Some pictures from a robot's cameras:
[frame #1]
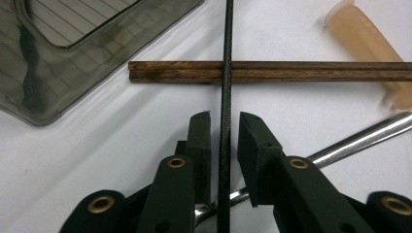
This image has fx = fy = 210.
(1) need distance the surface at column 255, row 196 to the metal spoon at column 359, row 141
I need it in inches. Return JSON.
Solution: {"value_in": 3.0}
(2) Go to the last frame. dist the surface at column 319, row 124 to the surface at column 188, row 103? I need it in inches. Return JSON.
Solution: {"value_in": 3.0}
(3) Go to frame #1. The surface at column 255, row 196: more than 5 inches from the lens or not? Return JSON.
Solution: {"value": false}
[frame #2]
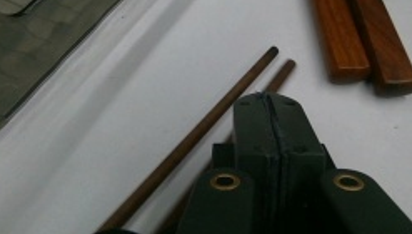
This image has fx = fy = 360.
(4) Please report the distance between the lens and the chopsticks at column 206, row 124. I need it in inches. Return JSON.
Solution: {"value_in": 5.4}
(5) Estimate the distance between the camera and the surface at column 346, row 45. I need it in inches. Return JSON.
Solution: {"value_in": 5.5}
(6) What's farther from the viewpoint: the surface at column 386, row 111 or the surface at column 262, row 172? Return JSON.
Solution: {"value": "surface at column 386, row 111"}
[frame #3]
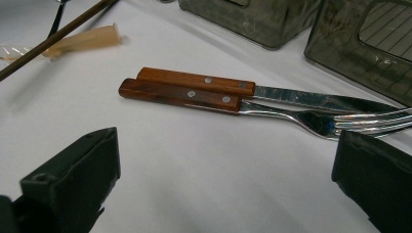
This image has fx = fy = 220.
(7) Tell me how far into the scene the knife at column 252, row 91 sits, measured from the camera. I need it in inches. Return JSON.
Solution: {"value_in": 6.5}
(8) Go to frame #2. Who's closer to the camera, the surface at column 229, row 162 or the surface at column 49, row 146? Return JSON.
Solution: {"value": "surface at column 229, row 162"}
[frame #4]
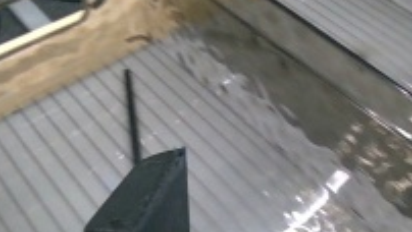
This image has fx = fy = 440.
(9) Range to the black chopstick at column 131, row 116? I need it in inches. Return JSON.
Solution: {"value_in": 11.2}
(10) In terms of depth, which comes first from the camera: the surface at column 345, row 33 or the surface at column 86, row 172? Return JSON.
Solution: {"value": "surface at column 86, row 172"}
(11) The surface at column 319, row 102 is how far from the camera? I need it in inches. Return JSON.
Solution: {"value_in": 8.1}
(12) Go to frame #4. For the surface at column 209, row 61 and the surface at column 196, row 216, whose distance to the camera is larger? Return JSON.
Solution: {"value": "surface at column 209, row 61"}
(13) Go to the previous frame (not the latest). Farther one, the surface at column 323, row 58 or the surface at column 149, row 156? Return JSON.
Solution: {"value": "surface at column 323, row 58"}
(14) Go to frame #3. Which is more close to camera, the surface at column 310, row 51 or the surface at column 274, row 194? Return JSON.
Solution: {"value": "surface at column 274, row 194"}
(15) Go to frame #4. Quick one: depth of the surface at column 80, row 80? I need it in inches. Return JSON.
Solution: {"value_in": 12.3}
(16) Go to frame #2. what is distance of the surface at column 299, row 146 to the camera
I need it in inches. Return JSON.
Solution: {"value_in": 3.0}
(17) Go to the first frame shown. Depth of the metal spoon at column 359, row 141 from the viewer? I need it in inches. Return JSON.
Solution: {"value_in": 4.5}
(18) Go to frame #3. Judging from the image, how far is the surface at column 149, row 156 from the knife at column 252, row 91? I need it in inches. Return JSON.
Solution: {"value_in": 3.4}
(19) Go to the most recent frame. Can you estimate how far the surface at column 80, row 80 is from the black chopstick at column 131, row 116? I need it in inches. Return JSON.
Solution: {"value_in": 2.0}
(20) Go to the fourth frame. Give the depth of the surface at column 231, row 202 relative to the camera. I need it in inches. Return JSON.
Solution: {"value_in": 9.4}
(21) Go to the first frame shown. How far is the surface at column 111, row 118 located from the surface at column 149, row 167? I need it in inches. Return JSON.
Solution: {"value_in": 1.5}
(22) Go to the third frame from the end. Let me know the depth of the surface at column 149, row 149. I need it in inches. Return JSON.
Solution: {"value_in": 5.2}
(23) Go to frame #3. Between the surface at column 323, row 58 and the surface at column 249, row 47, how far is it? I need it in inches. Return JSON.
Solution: {"value_in": 2.6}
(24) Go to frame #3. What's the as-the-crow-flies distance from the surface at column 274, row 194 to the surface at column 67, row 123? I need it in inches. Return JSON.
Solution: {"value_in": 6.2}
